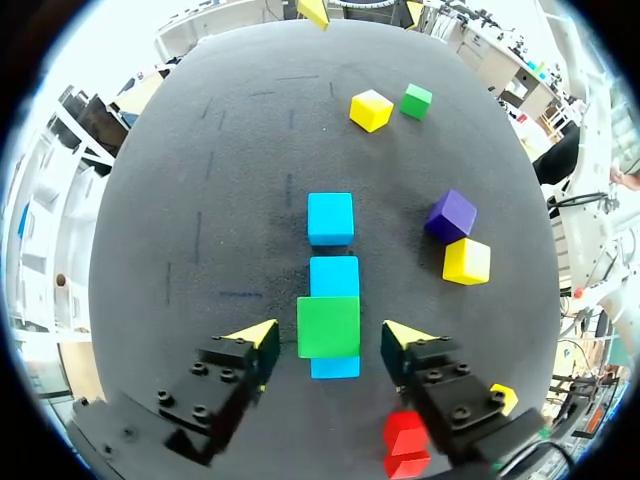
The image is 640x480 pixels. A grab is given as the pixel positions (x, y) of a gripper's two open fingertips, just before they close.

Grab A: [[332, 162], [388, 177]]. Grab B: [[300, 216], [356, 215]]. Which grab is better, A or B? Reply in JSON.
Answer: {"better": "B", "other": "misses"}

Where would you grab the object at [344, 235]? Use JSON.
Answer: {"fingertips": [[295, 226], [362, 224]]}

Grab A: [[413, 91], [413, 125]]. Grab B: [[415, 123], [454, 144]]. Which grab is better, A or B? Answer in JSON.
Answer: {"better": "A", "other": "misses"}

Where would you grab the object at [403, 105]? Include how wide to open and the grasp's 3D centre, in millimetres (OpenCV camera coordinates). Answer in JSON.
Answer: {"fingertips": [[393, 98], [432, 115]], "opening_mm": 52, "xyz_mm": [102, -167, 201]}

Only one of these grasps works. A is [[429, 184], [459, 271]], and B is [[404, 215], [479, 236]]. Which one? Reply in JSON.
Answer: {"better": "B", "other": "finger_hits_object"}

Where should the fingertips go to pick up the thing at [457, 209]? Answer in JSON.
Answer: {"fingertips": [[434, 196], [469, 290]]}

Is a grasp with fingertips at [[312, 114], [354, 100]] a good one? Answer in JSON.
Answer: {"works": false, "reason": "misses"}

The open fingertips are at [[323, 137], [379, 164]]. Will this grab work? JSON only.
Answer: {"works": false, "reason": "misses"}

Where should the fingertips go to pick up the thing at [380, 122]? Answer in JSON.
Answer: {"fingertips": [[341, 98], [403, 135]]}

